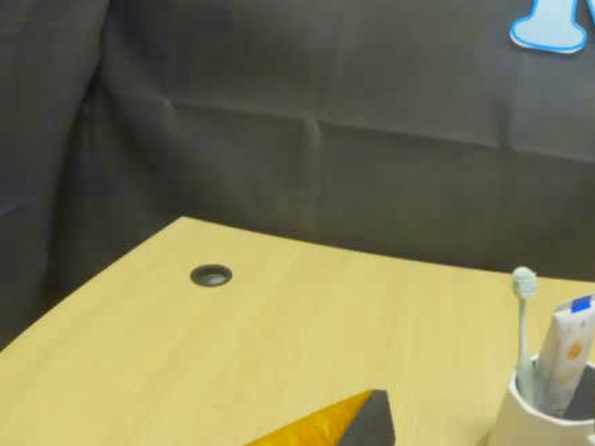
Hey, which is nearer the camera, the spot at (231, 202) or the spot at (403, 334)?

spot at (403, 334)

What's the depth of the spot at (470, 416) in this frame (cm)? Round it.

38

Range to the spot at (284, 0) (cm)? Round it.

74

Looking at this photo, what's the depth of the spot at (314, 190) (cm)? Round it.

85

